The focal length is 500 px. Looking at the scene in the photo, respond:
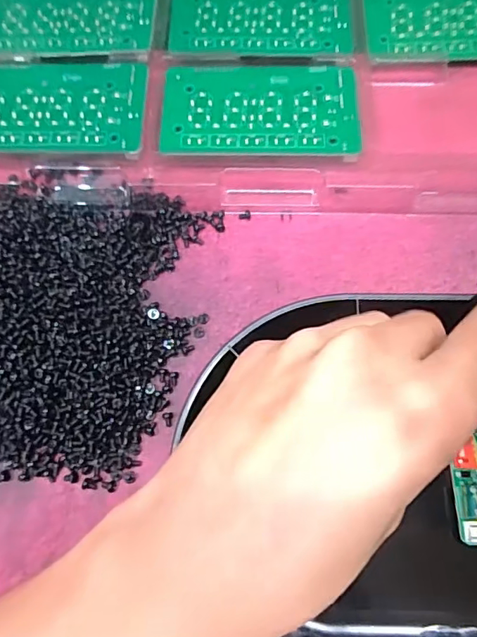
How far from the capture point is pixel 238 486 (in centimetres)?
13.2

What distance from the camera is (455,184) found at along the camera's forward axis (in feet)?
0.882

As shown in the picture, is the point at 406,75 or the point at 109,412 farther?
the point at 406,75

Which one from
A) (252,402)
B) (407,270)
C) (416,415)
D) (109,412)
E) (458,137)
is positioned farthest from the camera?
(458,137)

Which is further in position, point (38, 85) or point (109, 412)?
point (38, 85)

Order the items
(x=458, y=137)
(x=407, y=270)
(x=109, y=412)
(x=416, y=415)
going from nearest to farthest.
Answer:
1. (x=416, y=415)
2. (x=109, y=412)
3. (x=407, y=270)
4. (x=458, y=137)

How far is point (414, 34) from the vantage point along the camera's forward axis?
11.51 inches

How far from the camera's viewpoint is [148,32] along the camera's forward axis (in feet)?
0.947

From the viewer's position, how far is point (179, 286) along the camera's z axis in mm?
252

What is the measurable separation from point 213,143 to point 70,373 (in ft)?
0.457

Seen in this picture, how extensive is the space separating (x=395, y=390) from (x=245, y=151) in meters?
0.177

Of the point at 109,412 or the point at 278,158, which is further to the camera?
the point at 278,158

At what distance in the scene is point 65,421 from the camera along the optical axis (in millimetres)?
225

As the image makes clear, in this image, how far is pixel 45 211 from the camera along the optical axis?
0.843 ft

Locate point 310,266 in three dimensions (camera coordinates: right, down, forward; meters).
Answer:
(0.037, -0.027, 0.254)

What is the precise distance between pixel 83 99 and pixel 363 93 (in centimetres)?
15.6

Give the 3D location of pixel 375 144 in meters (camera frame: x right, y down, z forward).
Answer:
(0.074, -0.095, 0.272)

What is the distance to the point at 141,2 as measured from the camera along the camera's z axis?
0.297 meters

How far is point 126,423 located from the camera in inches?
8.84

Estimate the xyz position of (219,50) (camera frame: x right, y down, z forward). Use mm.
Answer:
(-11, -155, 286)

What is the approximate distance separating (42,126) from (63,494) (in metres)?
0.190
